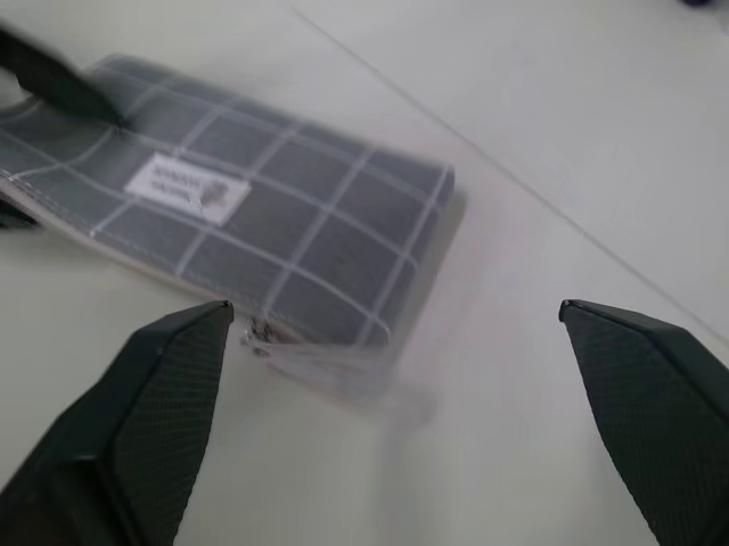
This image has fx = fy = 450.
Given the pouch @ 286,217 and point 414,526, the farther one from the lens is the pouch @ 286,217.
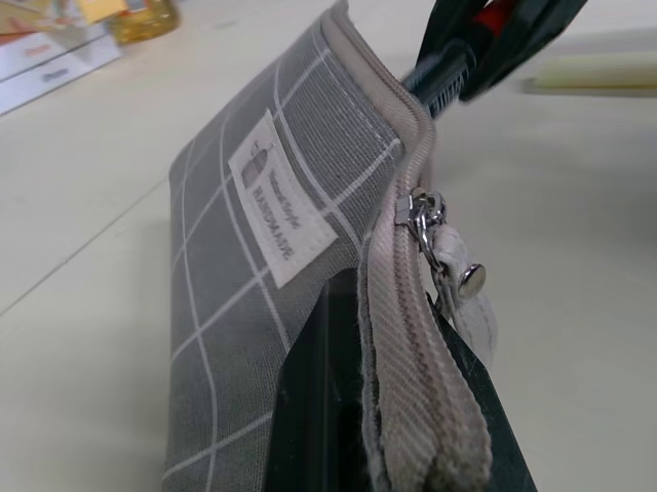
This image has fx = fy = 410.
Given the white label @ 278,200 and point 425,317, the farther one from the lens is the white label @ 278,200.
